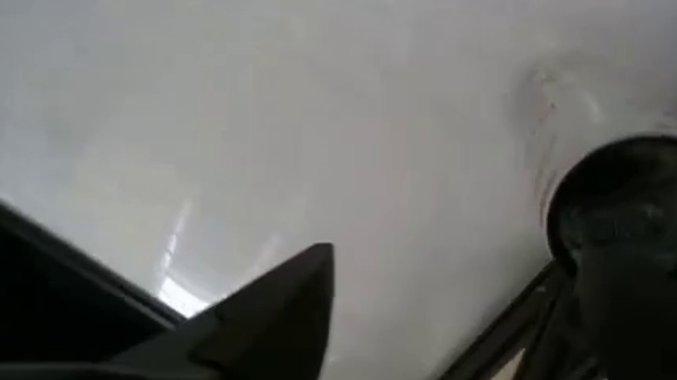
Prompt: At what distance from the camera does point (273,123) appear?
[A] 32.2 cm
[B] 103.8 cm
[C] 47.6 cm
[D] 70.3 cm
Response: A

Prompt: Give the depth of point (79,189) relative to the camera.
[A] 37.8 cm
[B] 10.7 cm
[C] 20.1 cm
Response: A

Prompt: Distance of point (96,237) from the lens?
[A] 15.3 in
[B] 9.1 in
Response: A

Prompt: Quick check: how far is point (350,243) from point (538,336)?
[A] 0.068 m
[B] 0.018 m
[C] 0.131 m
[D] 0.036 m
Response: C

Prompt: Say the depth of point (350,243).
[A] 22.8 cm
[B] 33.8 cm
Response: B

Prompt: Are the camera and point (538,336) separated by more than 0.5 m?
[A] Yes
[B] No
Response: B

